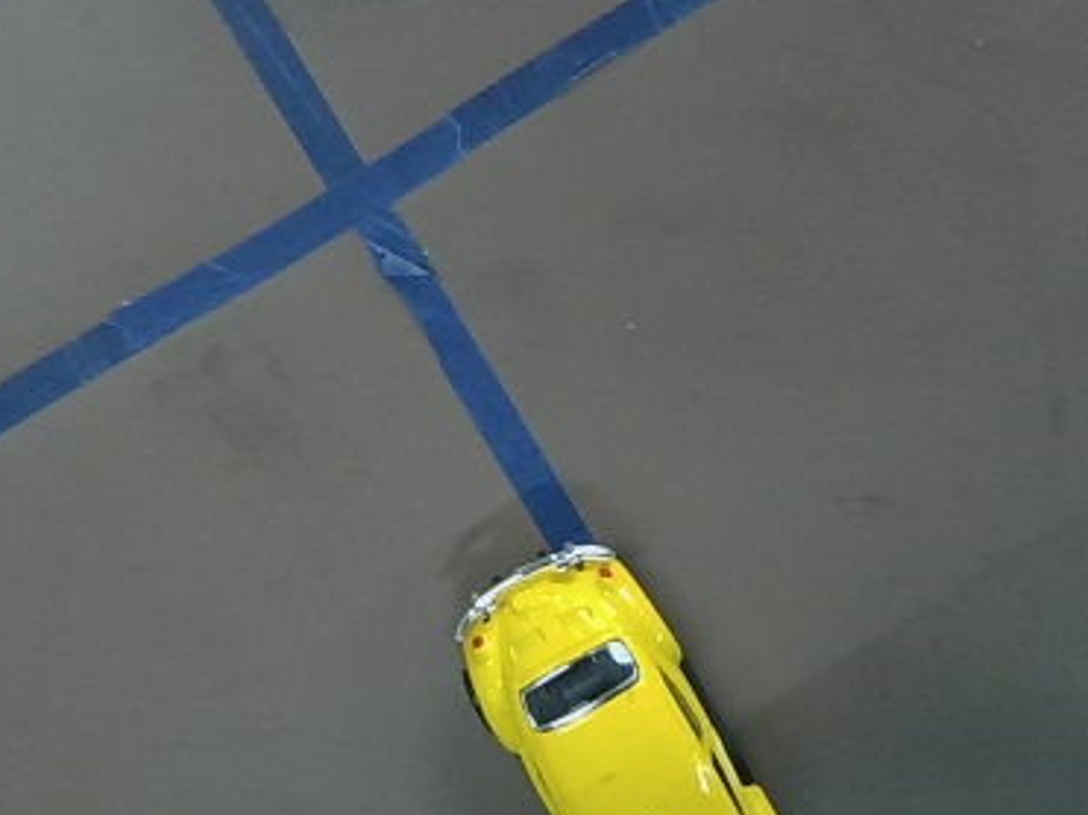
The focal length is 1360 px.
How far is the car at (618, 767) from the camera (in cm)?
31.0
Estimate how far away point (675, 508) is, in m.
0.32
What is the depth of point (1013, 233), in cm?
31.5
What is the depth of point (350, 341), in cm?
31.3
